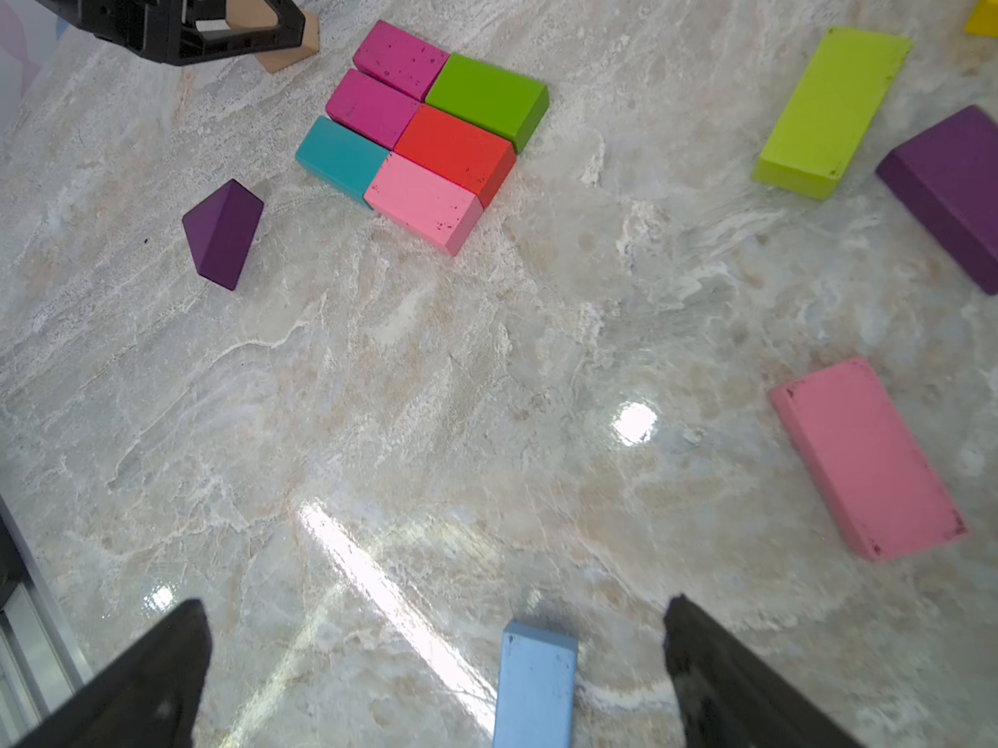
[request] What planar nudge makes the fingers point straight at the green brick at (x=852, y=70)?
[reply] right 162 mm / up 101 mm
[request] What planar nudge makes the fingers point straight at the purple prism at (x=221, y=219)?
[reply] left 133 mm / up 34 mm
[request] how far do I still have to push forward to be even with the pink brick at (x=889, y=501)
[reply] about 58 mm
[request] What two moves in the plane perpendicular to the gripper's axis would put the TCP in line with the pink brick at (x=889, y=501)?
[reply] right 148 mm / down 21 mm
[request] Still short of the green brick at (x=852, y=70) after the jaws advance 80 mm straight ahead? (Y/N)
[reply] Y
